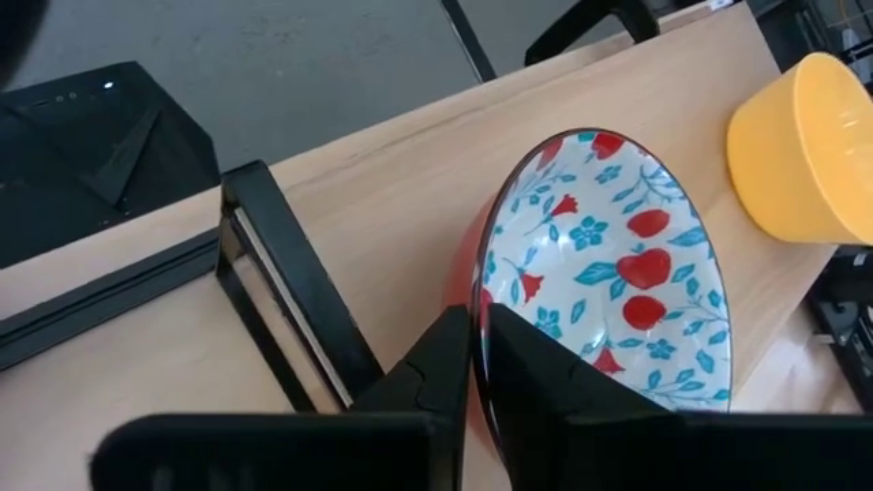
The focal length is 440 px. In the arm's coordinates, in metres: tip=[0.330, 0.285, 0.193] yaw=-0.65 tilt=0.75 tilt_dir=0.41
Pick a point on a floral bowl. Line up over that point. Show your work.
Floral bowl: at (587, 253)
Going straight down, the gripper lands at: (405, 344)
Gap right in the image ≈ 0.059 m
Gap up in the image ≈ 0.032 m
Image right, in the arm's axes = (cos(yaw), sin(yaw)) = (cos(-0.65), sin(-0.65)) = (0.796, -0.605)
Image up, in the arm's axes = (-sin(yaw), cos(yaw)) = (0.605, 0.796)
Move = gap right × image right + gap up × image up = 0.059 × (0.796, -0.605) + 0.032 × (0.605, 0.796) = (0.066, -0.010) m
Goal = tip + move = (0.330, 0.285) + (0.066, -0.010) = (0.396, 0.275) m
Length of the move = √(0.066² + (-0.010)²) = 0.067 m
Lined up before moving (within 0.02 m)? 0.067 ≥ 0.02, so no
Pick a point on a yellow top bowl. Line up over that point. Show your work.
Yellow top bowl: at (793, 135)
Going straight down, the gripper lands at: (405, 344)
Gap right in the image ≈ 0.204 m
Gap up in the image ≈ 0.113 m
Image right, in the arm's axes = (cos(yaw), sin(yaw)) = (cos(-0.65), sin(-0.65)) = (0.796, -0.605)
Image up, in the arm's axes = (-sin(yaw), cos(yaw)) = (0.605, 0.796)
Move = gap right × image right + gap up × image up = 0.204 × (0.796, -0.605) + 0.113 × (0.605, 0.796) = (0.231, -0.033) m
Goal = tip + move = (0.330, 0.285) + (0.231, -0.033) = (0.561, 0.252) m
Length of the move = √(0.231² + (-0.033)²) = 0.233 m
Lined up before moving (within 0.02 m)? 0.233 ≥ 0.02, so no
